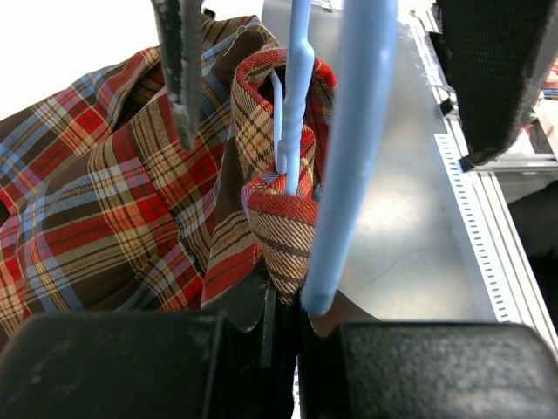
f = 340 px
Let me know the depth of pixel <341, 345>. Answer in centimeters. 3.3 centimeters
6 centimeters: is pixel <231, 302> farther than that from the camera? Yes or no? yes
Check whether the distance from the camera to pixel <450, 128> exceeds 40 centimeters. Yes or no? yes
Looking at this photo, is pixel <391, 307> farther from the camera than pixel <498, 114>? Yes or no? yes
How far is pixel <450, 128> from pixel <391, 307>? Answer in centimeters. 39.1 centimeters
